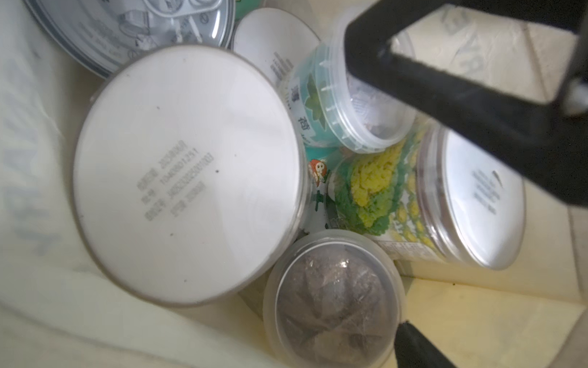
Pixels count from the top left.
[request] Could you estimate how far point (x=468, y=250) is from the camera (inches)?
[reply] It's 4.4 inches away.
[request] What's the distance to point (x=99, y=110) from the camera position (inches)?
[reply] Around 3.4 inches.
[request] What is the range offset of point (x=389, y=199) behind point (x=238, y=92) (inches)?
[reply] The gap is 1.7 inches.
[request] what is distance of point (x=106, y=228) to the camera
In inches, please.
[reply] Maybe 3.2 inches.
[request] How far is point (x=99, y=110) from point (x=215, y=201) (inches)?
[reply] About 2.0 inches apart.
[request] Give the depth of point (x=215, y=201) relative to the camera. In inches, please.
[reply] About 3.3 inches from the camera.
[request] Is point (x=51, y=37) more distant from the camera than 6.8 inches?
[reply] no
